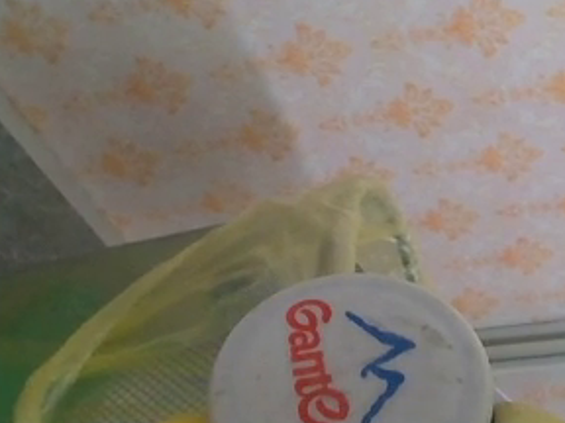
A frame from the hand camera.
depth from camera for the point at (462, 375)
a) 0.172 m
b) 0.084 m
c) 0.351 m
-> b)
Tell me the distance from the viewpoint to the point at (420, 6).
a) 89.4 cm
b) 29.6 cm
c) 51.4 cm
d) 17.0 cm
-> c)
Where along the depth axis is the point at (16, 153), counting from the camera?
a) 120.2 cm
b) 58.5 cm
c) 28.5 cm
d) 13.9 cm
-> b)
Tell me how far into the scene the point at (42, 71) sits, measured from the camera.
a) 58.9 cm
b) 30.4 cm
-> a)
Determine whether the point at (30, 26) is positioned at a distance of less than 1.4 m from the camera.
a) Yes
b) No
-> a)
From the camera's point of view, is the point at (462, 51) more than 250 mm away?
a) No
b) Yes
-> b)
